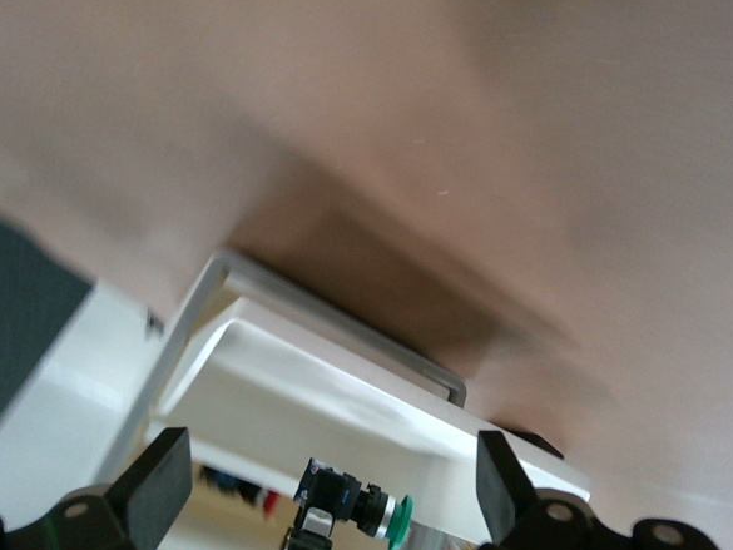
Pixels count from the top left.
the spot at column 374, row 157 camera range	25 centimeters.
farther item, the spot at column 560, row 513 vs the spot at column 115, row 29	The spot at column 115, row 29.
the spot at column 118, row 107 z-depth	30 centimeters.
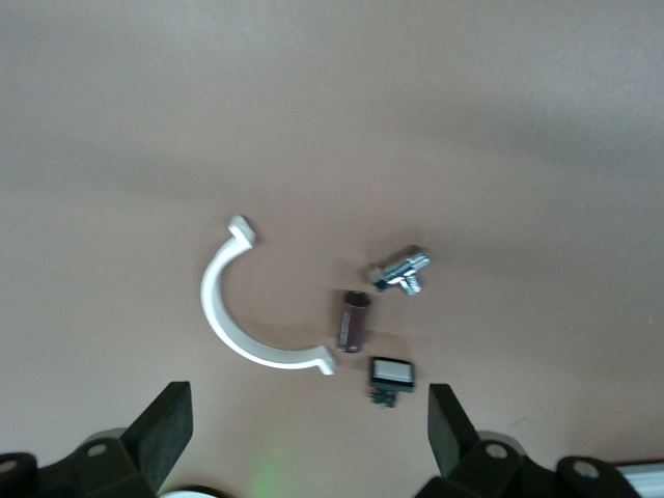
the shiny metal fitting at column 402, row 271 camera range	39 centimeters.
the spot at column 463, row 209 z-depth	38 centimeters.
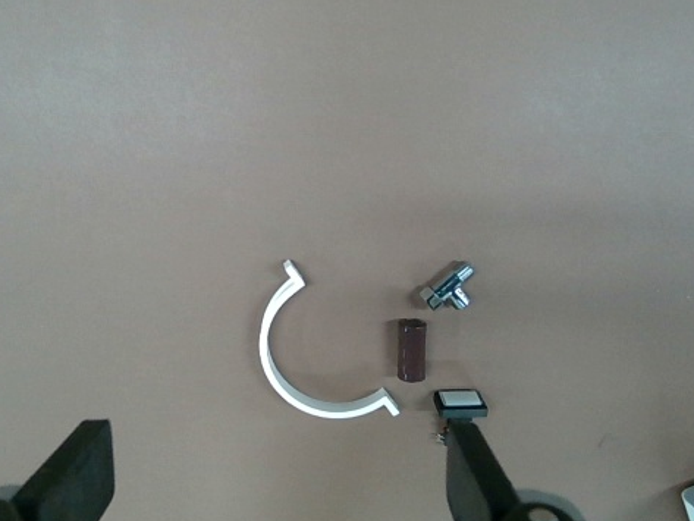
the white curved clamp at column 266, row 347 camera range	58 centimeters.
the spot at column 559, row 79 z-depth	58 centimeters.
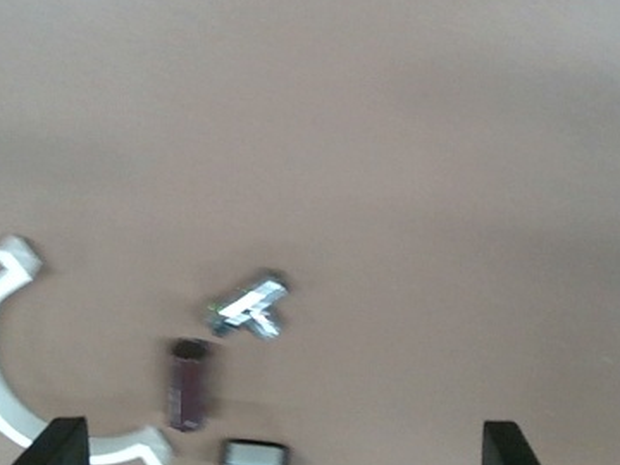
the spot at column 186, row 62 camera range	43 centimeters.
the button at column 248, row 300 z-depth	46 centimeters.
